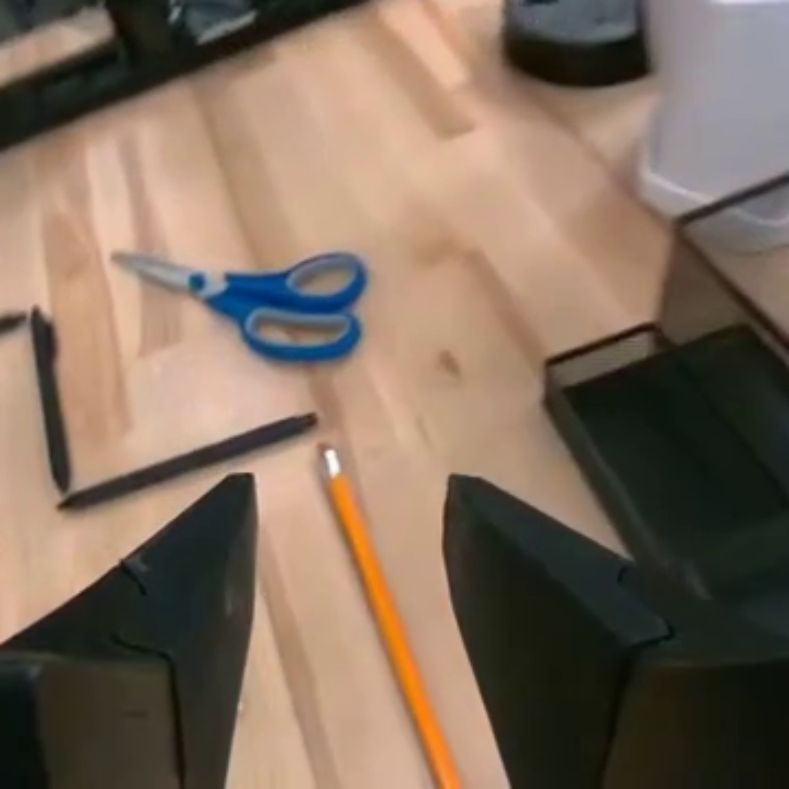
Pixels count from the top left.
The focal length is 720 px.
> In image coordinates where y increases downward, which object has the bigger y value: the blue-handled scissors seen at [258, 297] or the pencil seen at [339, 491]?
the pencil
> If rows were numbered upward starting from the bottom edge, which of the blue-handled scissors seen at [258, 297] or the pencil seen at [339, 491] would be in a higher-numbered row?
the blue-handled scissors
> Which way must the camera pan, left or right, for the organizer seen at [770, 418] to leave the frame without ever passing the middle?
left
